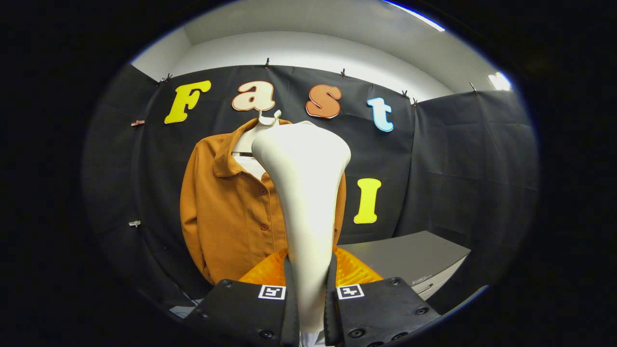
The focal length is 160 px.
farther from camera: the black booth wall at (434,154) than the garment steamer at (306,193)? Yes
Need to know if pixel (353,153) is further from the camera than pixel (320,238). Yes
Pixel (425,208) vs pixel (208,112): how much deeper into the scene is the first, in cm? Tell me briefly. by 23.5 centimeters
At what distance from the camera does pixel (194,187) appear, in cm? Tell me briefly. Roughly 31.9 centimeters.
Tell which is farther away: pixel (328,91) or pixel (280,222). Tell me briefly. Looks like pixel (328,91).
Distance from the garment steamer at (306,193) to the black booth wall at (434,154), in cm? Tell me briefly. 113.3 centimeters or so.
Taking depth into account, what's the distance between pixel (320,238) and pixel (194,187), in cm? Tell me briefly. About 37.4 centimeters, straight-line.
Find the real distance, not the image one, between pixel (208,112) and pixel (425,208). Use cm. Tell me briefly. I get 149.4 centimeters.
